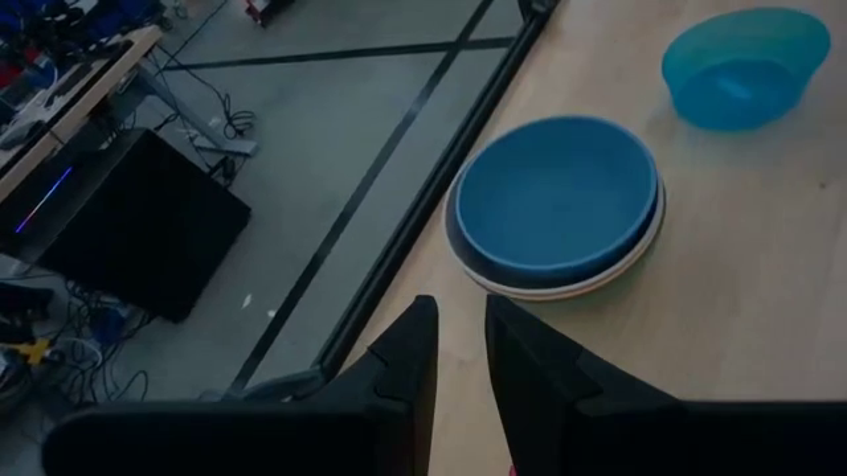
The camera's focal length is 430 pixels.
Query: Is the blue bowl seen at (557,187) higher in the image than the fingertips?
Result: Yes.
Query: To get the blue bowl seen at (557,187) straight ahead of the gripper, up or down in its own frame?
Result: Down.
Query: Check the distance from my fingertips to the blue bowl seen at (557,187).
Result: ~29.9 cm.
